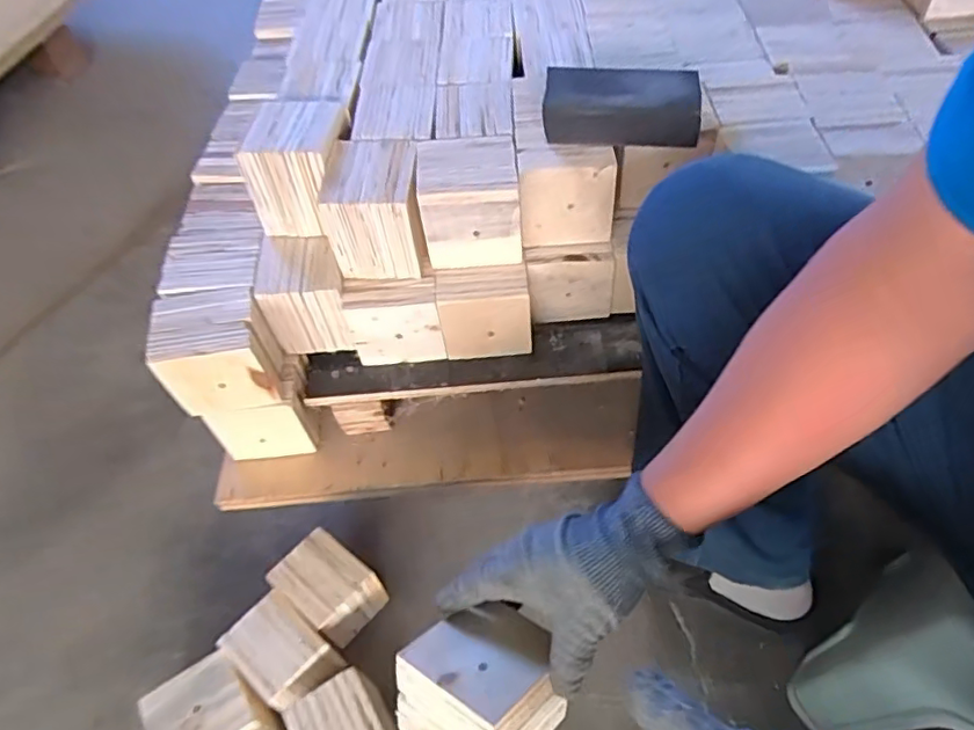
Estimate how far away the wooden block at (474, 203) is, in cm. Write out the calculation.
Endpoints: (468, 139), (468, 268)
Physical span ≈ 12.8 cm
Span in the image = 268 − 139 = 129 px
Focal length ≈ 650 px
Distance = focal length × physical span / span in the image = 650 × 12.8 / 129 = 64.5 cm
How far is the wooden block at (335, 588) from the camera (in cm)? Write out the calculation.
Endpoints: (293, 548), (369, 622)
Physical span ≈ 12.5 cm
Span in the image = √((369 − 293)² + (622 − 548)²) = 106 px
Distance = focal length × physical span / span in the image = 650 × 12.5 / 106 = 76.7 cm
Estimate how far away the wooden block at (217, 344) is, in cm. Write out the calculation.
Endpoints: (145, 354), (282, 354)
Physical span ≈ 13.4 cm
Span in the image = 282 − 145 = 137 px
Distance = focal length × physical span / span in the image = 650 × 13.4 / 137 = 63.6 cm
